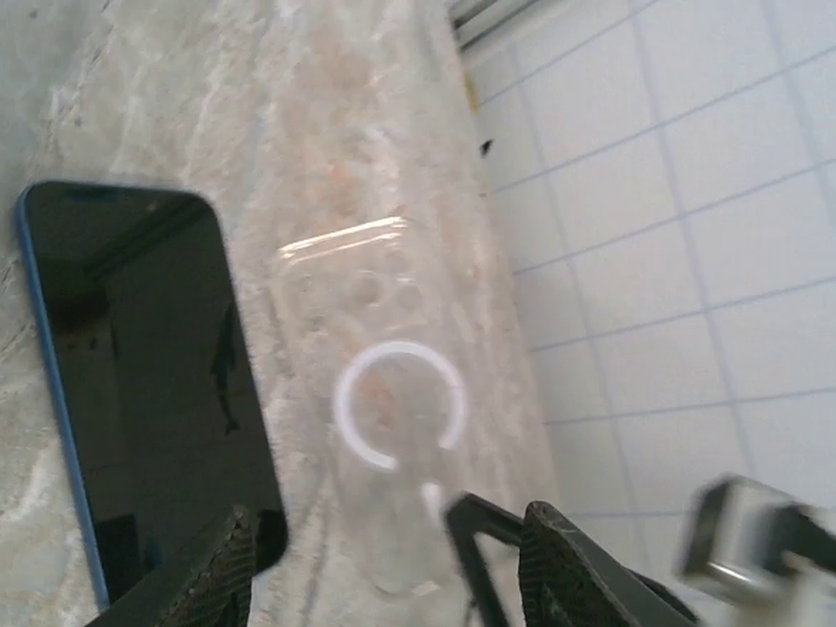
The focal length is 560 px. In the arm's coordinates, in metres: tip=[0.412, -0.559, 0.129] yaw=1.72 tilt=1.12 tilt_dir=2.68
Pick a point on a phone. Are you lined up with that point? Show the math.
Phone: at (131, 287)
Where the gripper would land, going straight down: (103, 540)
Error right in the picture ≈ -0.004 m
Error up in the picture ≈ 0.082 m
Picture right, in the arm's axes = (cos(yaw), sin(yaw)) = (cos(1.72), sin(1.72)) = (-0.149, 0.989)
Picture up, in the arm's axes = (-sin(yaw), cos(yaw)) = (-0.989, -0.149)
Move = error right × picture right + error up × picture up = -0.004 × (-0.149, 0.989) + 0.082 × (-0.989, -0.149) = (-0.081, -0.016) m
New position = tip + move = (0.412, -0.559) + (-0.081, -0.016) = (0.331, -0.575) m
Distance to move = √((-0.081)² + (-0.016)²) = 0.083 m
Lined up (within 0.02 m)? 0.083 ≥ 0.02, so no
